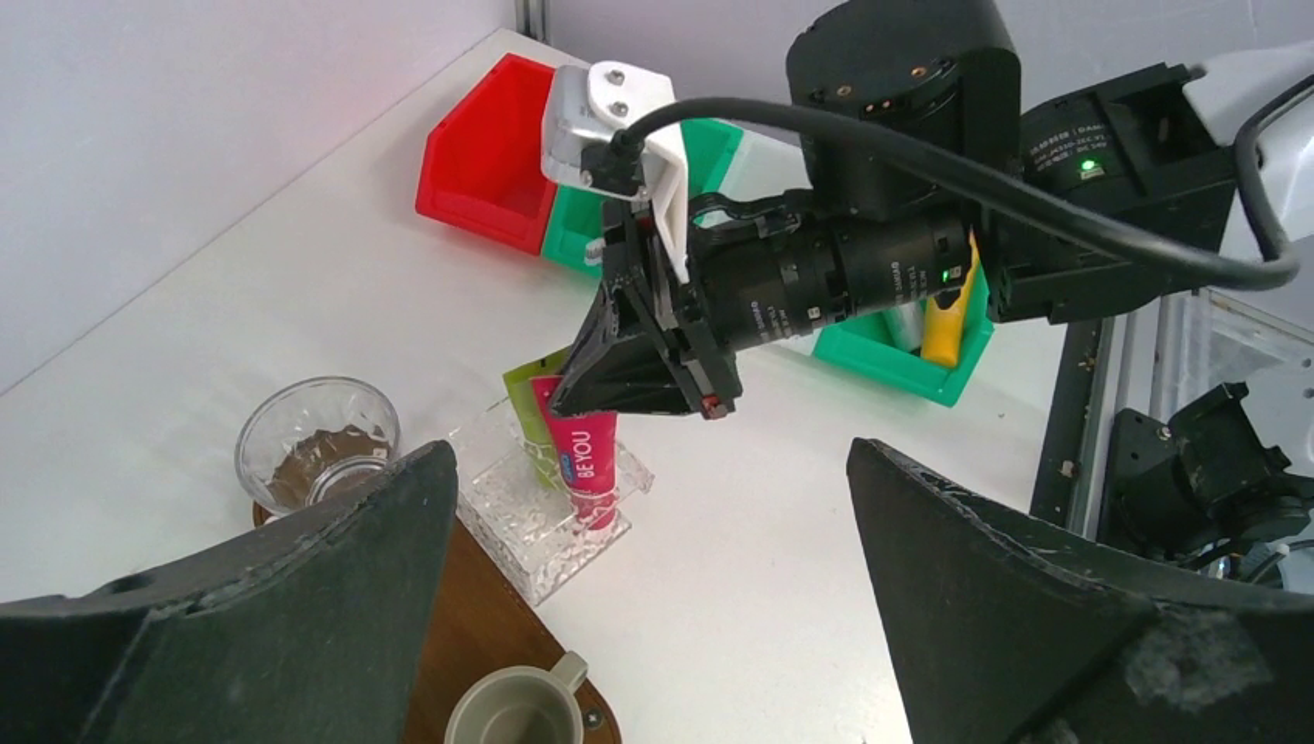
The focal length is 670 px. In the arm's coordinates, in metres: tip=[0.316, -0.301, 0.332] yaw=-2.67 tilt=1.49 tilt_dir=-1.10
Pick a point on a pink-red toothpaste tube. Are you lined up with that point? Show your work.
Pink-red toothpaste tube: at (581, 433)
Spot straight below the gripper: (604, 698)
Error right in the image ≈ -0.023 m
Error up in the image ≈ 0.111 m
Image right, in the arm's axes = (cos(yaw), sin(yaw)) = (cos(-2.67), sin(-2.67)) = (-0.891, -0.454)
Image up, in the arm's axes = (-sin(yaw), cos(yaw)) = (0.454, -0.891)
Move = error right · image right + error up · image up = -0.023 · (-0.891, -0.454) + 0.111 · (0.454, -0.891) = (0.071, -0.088) m
New position = tip + move = (0.316, -0.301) + (0.071, -0.088) = (0.387, -0.389) m
Length of the move = √(0.071² + (-0.088)²) = 0.113 m
Lined up (within 0.02 m)? 0.113 ≥ 0.02, so no
